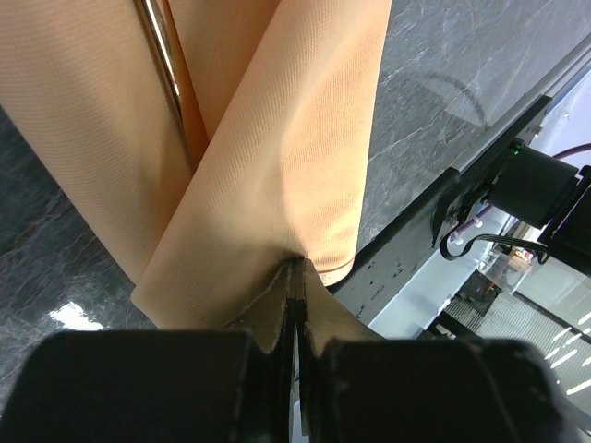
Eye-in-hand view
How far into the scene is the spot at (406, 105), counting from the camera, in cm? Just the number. 16.6
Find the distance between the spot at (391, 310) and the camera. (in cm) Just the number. 38.1
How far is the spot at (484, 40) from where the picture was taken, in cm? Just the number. 19.0
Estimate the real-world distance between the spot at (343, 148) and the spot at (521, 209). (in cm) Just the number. 28.0
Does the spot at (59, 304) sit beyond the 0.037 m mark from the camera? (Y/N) Y
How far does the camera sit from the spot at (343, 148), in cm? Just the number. 11.7
